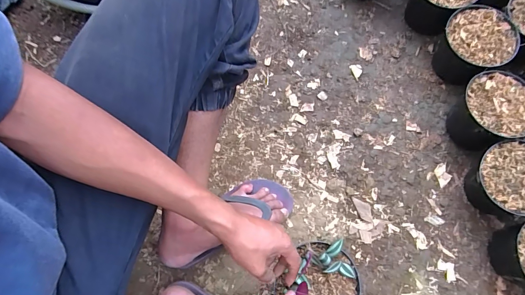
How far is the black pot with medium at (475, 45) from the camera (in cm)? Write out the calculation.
Edge pixels: (435, 48), (519, 48)
Physical size ≈ 19.2 cm
Size in pixels = 519 − 435 = 84 px
Focal length ≈ 320 px
Depth = focal length × physical size / size in pixels = 320 × 19.2 / 84 = 73.1 cm
